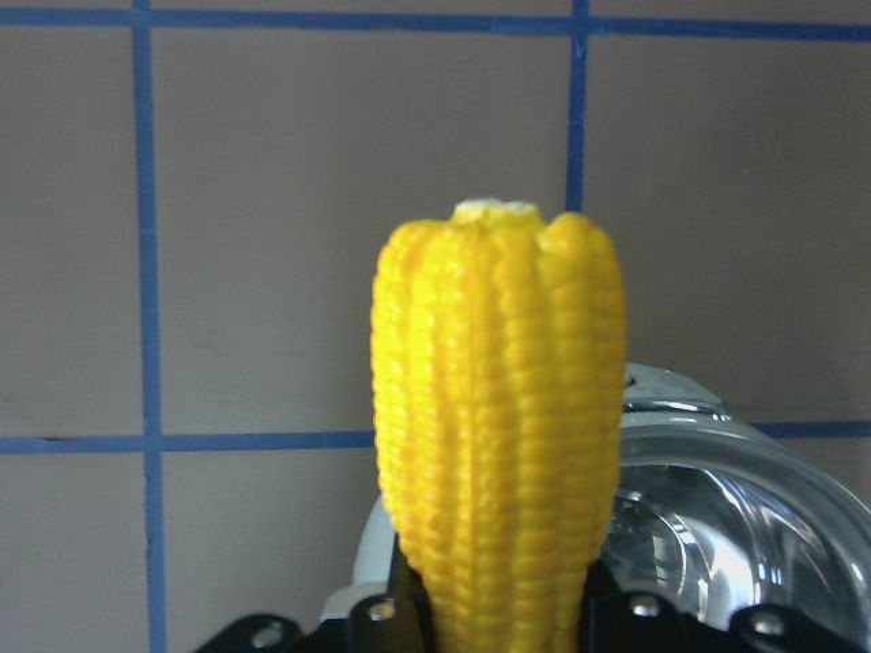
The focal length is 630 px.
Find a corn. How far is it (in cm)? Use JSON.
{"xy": [500, 319], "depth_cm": 11.2}
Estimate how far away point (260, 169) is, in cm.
35.6
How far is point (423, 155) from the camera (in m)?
0.360
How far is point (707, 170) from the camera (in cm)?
37.0
